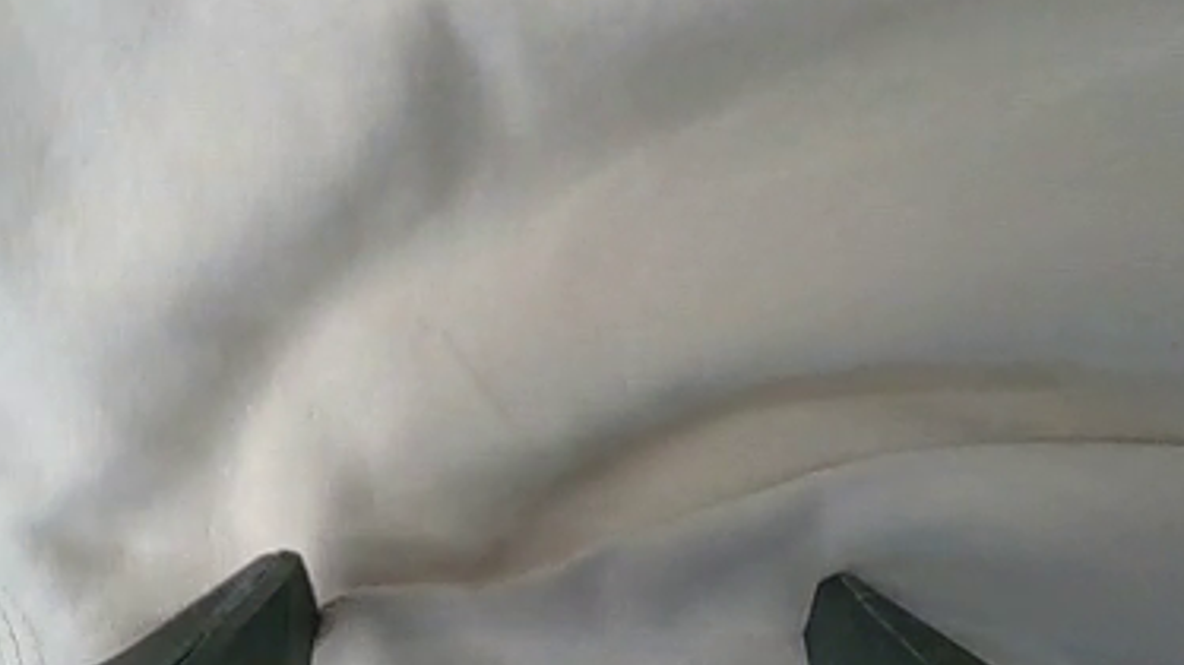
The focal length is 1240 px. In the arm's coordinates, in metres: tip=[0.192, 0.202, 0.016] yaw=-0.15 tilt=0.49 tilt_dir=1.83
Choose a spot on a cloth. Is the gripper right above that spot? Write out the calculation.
Cloth: at (603, 175)
Going straight down, the gripper lands at: (553, 593)
Offset right in the picture: about 0.005 m
Offset up in the picture: about 0.050 m
Picture right, in the arm's axes = (cos(yaw), sin(yaw)) = (cos(-0.15), sin(-0.15)) = (0.989, -0.149)
Picture up, in the arm's axes = (-sin(yaw), cos(yaw)) = (0.149, 0.989)
Move = offset right * picture right + offset up * picture up = 0.005 * (0.989, -0.149) + 0.050 * (0.149, 0.989) = (0.012, 0.049) m
Goal = tip + move = (0.192, 0.202) + (0.012, 0.049) = (0.204, 0.251) m
Length of the move = sqrt(0.012^2 + 0.049^2) = 0.050 m
Lined up (within 0.02 m)? 0.050 >= 0.02, so no
